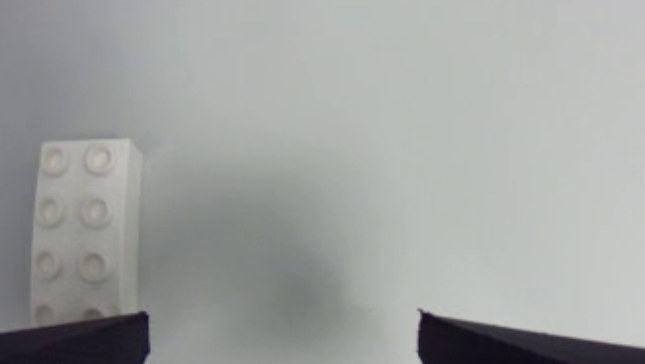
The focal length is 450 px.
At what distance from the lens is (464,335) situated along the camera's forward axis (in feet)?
0.290

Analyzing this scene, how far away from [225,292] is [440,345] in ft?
0.238

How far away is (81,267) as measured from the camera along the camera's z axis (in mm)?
115

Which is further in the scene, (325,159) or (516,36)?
(516,36)

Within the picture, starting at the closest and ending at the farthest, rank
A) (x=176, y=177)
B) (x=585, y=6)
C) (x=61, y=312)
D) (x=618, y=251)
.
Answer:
(x=61, y=312), (x=176, y=177), (x=618, y=251), (x=585, y=6)

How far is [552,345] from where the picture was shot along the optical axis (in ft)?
0.222

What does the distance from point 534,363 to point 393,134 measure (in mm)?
109

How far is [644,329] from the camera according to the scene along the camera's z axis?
161 mm

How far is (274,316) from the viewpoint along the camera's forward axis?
0.140m

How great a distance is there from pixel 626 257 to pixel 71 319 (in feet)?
0.723

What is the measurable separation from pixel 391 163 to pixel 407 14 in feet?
0.219

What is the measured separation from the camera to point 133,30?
0.514ft

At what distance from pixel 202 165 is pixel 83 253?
0.051 meters

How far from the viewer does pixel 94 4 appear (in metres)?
0.157

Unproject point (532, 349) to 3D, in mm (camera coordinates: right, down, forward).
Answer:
(36, 28, 66)

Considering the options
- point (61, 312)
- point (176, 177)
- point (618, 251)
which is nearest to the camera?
point (61, 312)

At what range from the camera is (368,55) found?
0.168 meters

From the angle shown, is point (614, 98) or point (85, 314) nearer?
point (85, 314)

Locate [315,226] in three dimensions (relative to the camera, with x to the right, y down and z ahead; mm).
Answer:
(-2, 15, 149)

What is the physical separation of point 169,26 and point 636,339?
243 millimetres

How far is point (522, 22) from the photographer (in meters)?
0.187

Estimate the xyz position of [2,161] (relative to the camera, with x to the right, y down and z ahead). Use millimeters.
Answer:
(-120, -10, 137)

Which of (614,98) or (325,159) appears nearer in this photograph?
(325,159)
